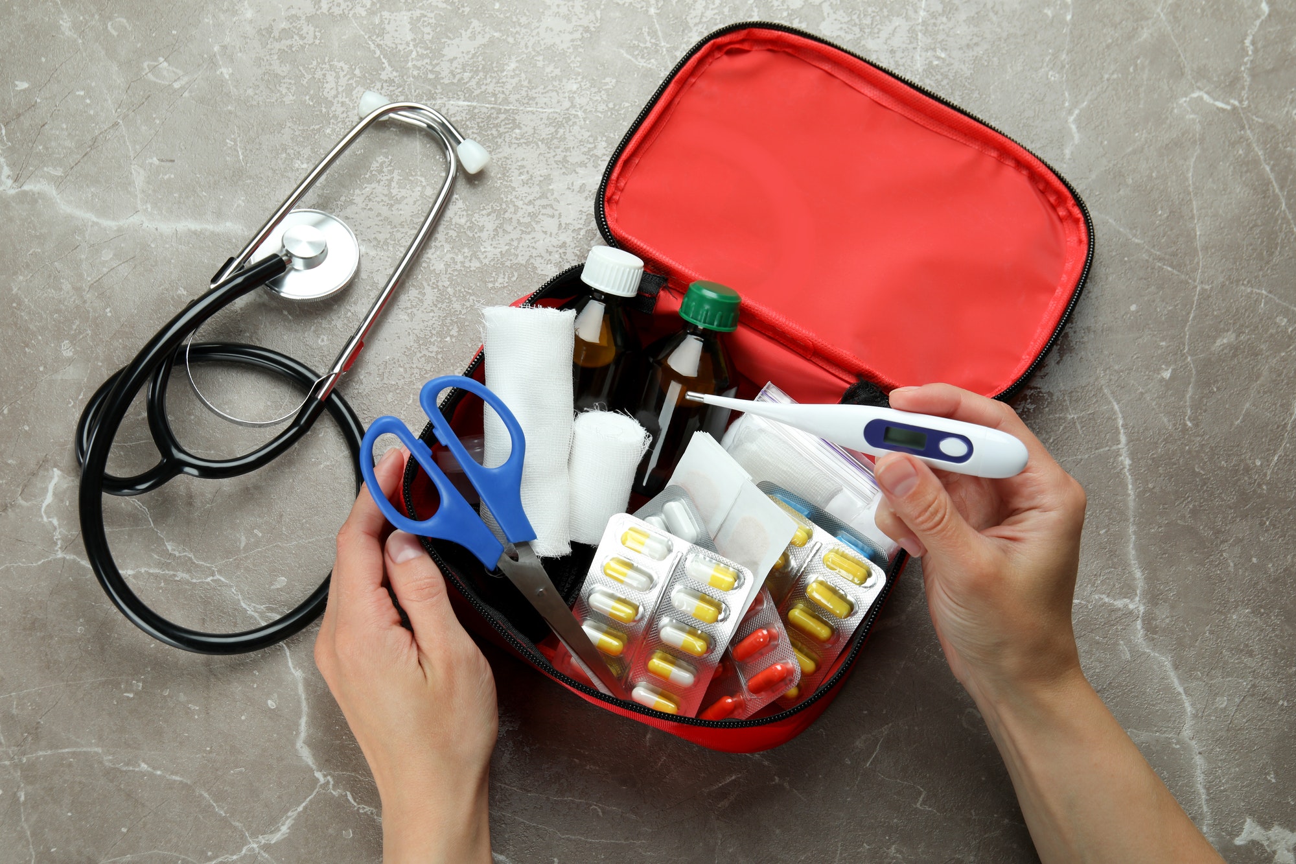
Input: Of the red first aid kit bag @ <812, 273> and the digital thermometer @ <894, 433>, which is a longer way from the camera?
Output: The red first aid kit bag.
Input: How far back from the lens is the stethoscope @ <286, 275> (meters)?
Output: 0.480 meters.
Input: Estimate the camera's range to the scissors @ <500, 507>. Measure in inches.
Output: 15.1 inches.
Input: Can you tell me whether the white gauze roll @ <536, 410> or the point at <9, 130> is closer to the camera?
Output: The white gauze roll @ <536, 410>.
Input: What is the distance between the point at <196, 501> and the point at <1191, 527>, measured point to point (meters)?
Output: 0.523 meters.
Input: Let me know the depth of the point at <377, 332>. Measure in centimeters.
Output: 48.9 centimeters.
